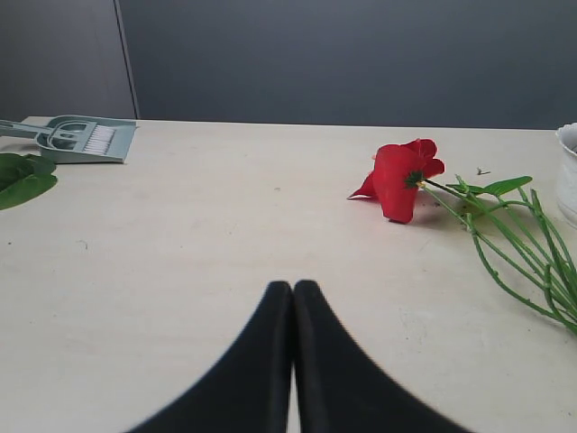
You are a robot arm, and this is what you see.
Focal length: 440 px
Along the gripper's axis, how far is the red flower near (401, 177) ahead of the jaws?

Roughly 0.311 metres.

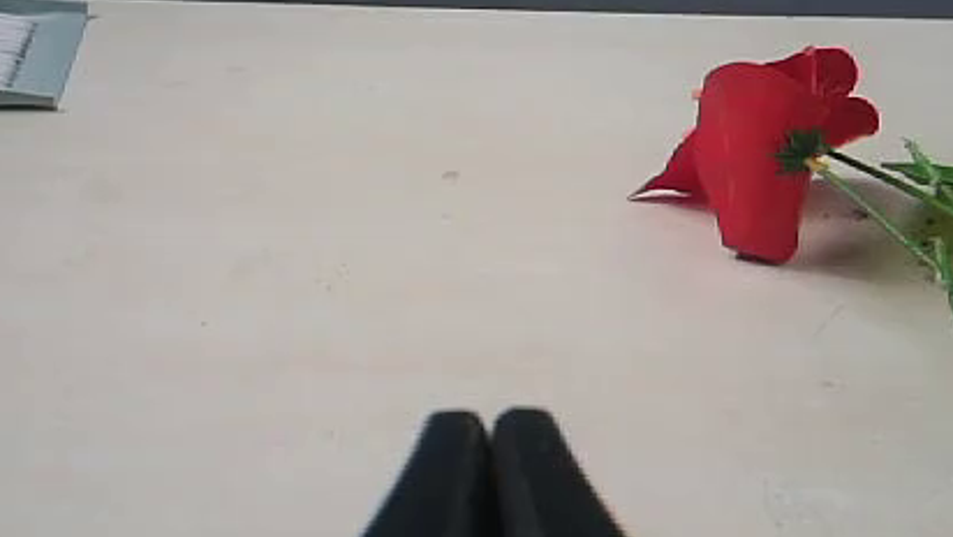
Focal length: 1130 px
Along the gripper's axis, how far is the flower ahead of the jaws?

Roughly 0.311 metres.

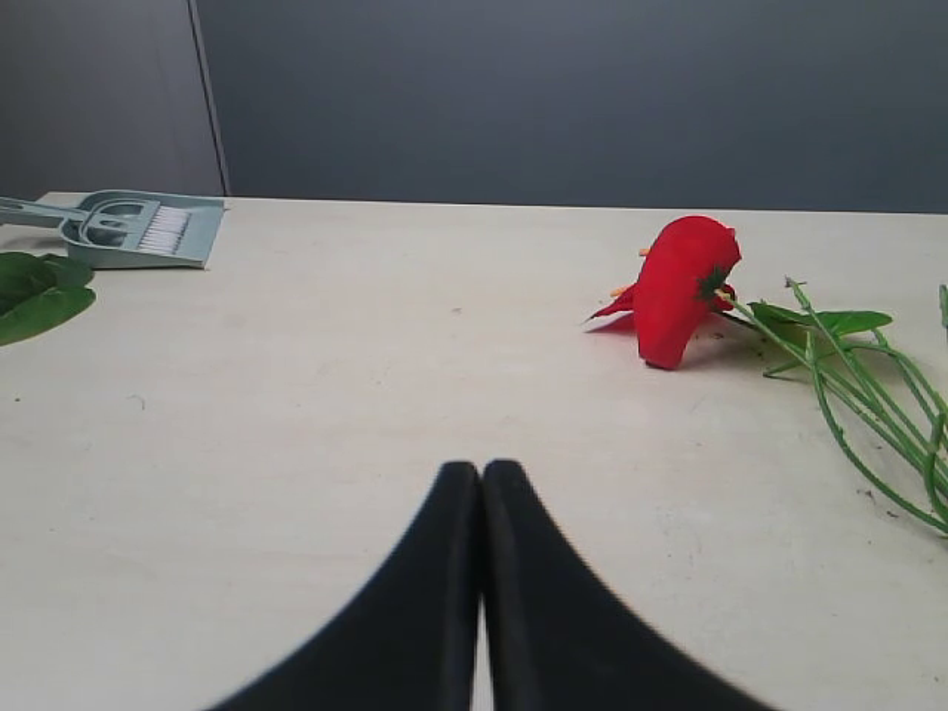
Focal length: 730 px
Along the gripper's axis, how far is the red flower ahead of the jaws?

Roughly 0.319 metres.

